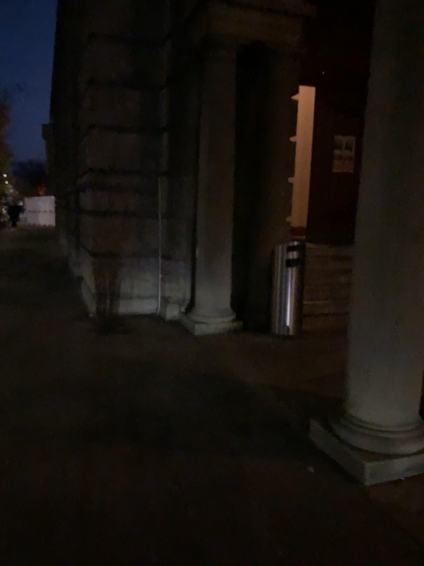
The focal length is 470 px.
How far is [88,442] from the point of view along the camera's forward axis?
9.28ft

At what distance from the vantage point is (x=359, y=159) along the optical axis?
2574 millimetres

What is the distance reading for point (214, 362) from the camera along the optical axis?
14.2ft

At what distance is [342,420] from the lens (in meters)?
2.74

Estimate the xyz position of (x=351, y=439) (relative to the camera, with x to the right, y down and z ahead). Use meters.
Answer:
(0.78, 0.91, 2.63)

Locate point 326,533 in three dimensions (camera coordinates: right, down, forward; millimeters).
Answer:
(509, 1125, 2084)

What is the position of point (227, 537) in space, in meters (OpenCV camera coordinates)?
(0.07, 1.13, 2.05)

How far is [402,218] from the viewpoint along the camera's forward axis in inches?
94.1

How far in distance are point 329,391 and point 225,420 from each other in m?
0.99

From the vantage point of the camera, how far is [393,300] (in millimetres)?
2479

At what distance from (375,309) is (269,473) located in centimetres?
105

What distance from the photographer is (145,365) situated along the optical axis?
166 inches

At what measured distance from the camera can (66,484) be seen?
7.89 ft

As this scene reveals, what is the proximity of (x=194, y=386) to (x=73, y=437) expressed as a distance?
111 centimetres

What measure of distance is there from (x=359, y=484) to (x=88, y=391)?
2.05 metres

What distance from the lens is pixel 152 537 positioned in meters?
2.04

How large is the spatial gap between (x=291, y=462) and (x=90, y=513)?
1.11m
